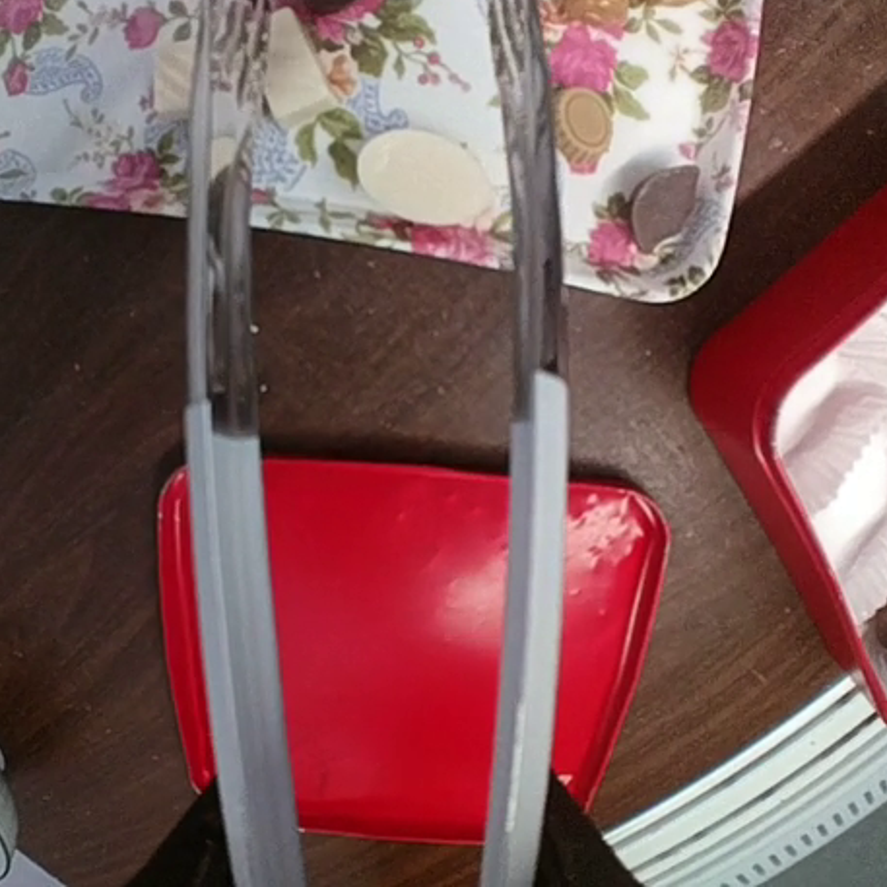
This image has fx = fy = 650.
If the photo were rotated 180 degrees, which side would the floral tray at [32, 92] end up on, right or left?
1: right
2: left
1
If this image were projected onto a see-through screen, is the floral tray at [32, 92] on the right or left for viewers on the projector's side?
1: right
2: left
2
